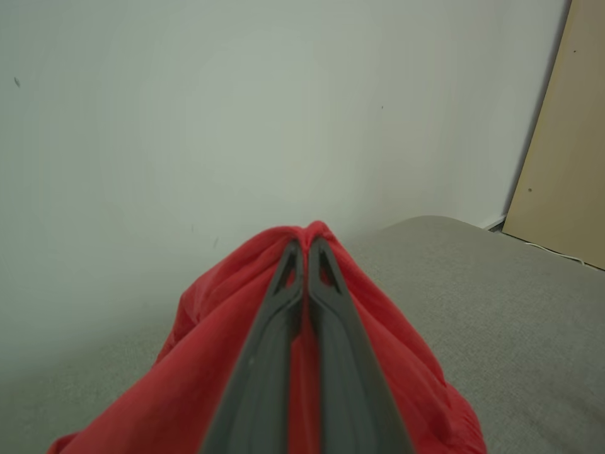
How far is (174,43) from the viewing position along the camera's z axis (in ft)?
1.163

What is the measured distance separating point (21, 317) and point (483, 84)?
106.2 cm

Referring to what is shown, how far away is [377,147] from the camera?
642mm

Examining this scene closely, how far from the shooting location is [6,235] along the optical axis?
1.044ft

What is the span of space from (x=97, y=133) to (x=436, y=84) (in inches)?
26.43

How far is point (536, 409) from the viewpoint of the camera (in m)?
0.240

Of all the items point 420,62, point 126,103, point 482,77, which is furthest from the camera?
point 482,77

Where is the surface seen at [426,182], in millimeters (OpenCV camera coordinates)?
(322, -116, 802)

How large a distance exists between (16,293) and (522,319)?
0.581m

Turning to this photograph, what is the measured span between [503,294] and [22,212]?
0.577 m

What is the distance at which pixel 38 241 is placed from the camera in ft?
1.115

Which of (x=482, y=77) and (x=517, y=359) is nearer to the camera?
(x=517, y=359)

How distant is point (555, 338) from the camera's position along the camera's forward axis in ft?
1.055

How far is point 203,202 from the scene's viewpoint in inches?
17.82

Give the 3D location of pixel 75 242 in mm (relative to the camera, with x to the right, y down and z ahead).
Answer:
(-276, 19, 365)

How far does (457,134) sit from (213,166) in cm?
68.0

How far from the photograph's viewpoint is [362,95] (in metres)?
0.565

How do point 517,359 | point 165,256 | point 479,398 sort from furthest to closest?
point 165,256 → point 517,359 → point 479,398

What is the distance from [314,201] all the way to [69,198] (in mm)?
380

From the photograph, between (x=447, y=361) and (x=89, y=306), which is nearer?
(x=447, y=361)

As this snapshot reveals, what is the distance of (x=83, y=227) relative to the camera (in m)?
0.365

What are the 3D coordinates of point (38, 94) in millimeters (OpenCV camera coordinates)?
(-270, -135, 295)
